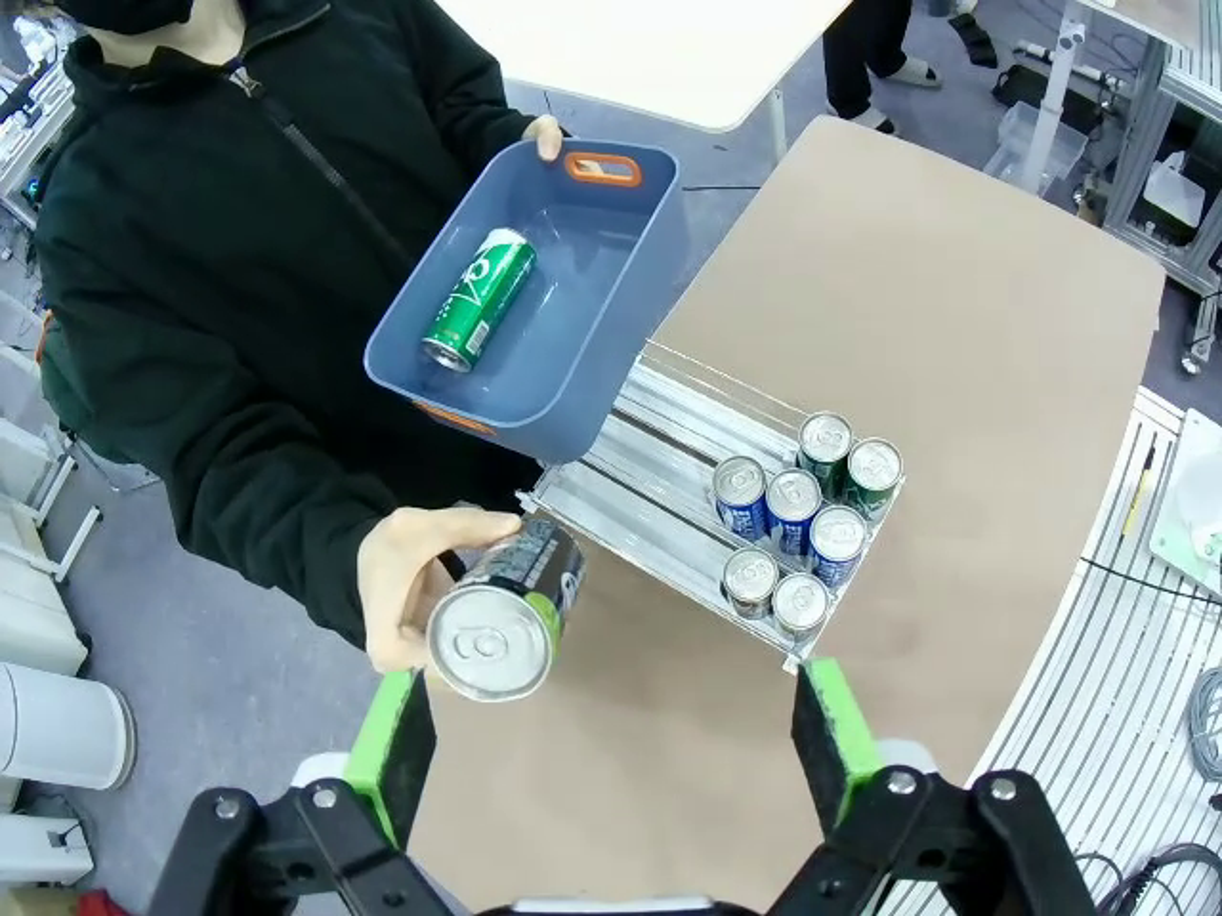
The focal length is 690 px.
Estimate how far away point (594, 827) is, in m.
0.68
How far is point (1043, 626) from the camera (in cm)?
63.6
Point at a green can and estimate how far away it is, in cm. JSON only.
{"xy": [478, 298], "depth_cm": 57.8}
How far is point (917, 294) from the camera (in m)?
0.81
